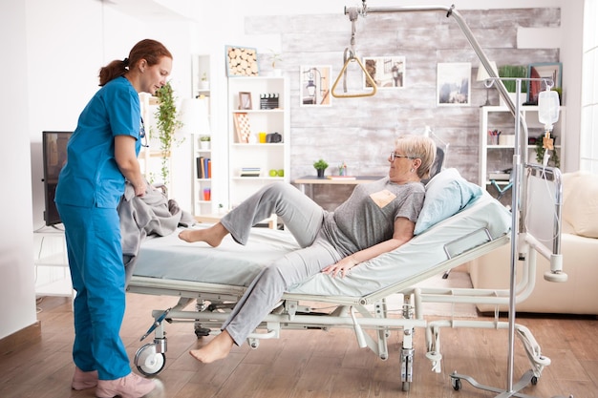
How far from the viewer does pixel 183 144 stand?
22.5 feet

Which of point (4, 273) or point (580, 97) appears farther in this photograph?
point (580, 97)

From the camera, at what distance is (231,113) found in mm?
7043

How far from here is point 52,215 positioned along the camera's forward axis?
4.36 meters

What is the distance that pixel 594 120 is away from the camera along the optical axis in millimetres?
5457

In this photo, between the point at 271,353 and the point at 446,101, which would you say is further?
the point at 446,101

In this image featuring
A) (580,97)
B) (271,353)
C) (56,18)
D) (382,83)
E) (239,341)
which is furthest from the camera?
(382,83)

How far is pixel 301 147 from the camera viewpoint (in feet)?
23.3

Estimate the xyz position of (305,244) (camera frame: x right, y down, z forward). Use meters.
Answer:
(0.03, 0.21, 3.26)

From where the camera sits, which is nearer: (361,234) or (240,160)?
(361,234)

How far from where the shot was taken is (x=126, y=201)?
301 centimetres

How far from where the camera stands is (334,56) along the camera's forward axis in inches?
274

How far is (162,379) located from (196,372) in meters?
0.16

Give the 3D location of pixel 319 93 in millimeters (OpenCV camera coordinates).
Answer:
(204, -1052, 6996)

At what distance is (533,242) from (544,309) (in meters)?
1.45

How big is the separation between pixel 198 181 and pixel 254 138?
0.71 m

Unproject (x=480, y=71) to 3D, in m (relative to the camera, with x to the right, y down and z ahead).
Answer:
(1.64, -1.16, 6.39)

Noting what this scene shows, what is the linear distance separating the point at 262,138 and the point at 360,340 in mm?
4395

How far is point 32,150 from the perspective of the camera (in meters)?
4.54

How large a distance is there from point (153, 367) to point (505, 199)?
4.56m

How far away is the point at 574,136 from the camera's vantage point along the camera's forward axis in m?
5.93

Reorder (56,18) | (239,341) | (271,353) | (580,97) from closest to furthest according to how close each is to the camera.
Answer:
(239,341) < (271,353) < (56,18) < (580,97)

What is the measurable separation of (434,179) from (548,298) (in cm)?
131
